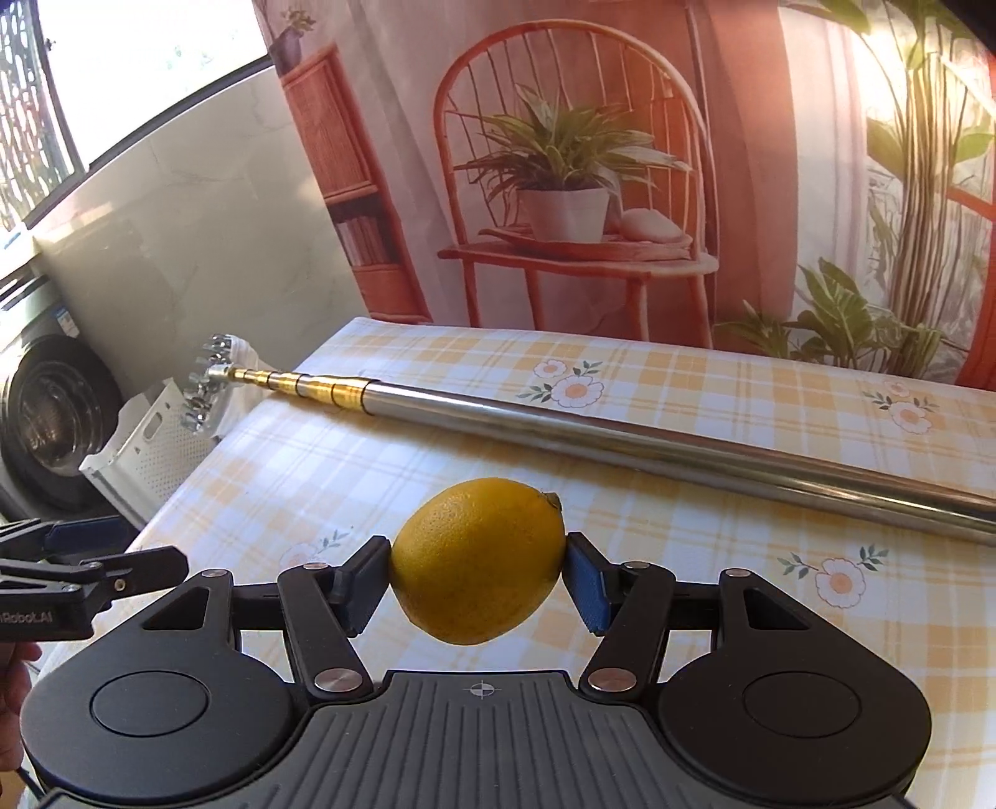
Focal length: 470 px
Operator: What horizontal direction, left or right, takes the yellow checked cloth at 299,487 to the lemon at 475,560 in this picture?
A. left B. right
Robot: B
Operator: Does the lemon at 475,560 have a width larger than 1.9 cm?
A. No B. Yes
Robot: B
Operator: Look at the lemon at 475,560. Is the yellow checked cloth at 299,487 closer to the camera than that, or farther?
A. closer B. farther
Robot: B
